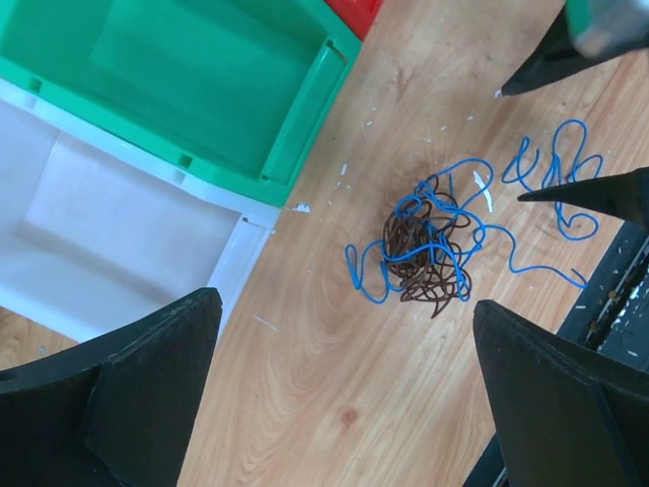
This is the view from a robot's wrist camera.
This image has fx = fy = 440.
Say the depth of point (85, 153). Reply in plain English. It's about 325 mm away.
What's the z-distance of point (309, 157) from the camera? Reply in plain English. The depth is 325 mm.
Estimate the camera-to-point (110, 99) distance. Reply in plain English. Depth: 317 mm.
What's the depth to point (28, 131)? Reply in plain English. Estimated at 293 mm.
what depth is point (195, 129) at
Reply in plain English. Roughly 320 mm from the viewpoint.
